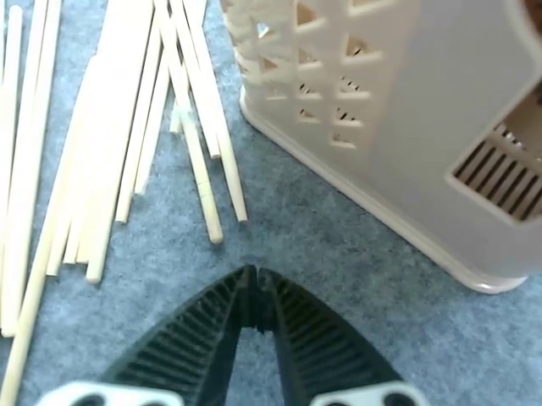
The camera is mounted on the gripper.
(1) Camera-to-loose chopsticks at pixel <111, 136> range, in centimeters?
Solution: 17.5
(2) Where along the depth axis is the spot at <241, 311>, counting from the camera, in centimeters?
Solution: 11.6
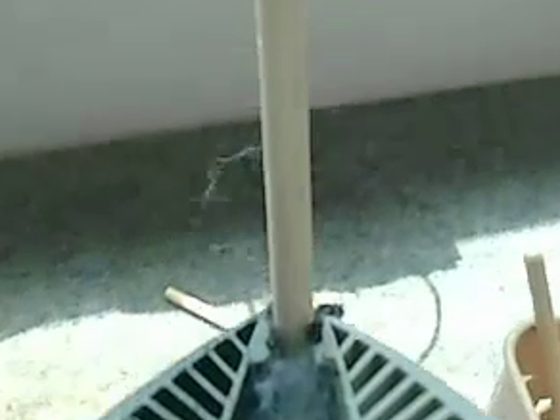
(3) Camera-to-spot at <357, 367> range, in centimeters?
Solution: 11.6
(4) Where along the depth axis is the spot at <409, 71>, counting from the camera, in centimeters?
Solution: 56.8
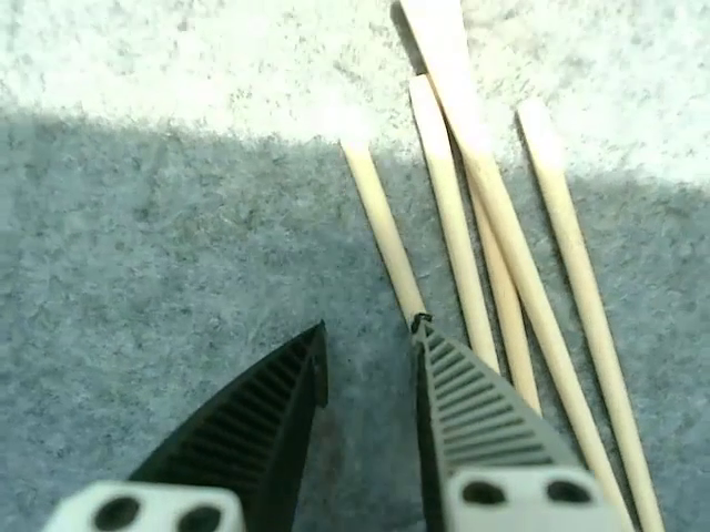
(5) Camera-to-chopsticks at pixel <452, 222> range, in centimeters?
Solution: 11.9
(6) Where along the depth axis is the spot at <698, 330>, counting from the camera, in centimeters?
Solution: 12.8
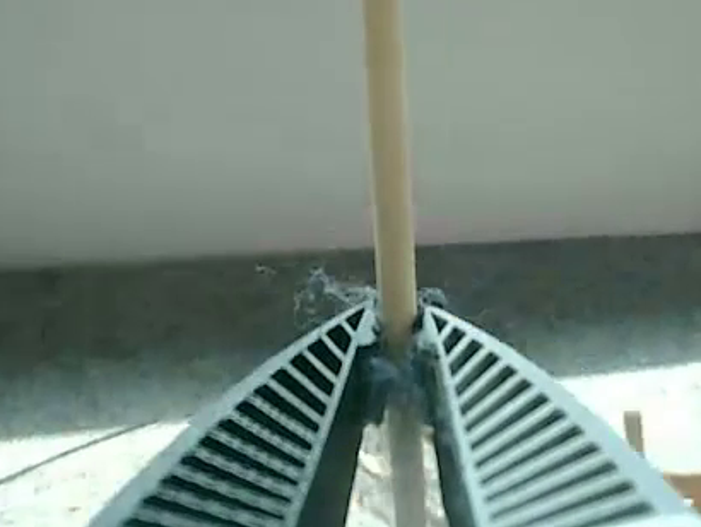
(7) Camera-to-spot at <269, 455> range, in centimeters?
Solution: 10.0
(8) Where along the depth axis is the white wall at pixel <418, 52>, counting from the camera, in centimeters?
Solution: 45.2
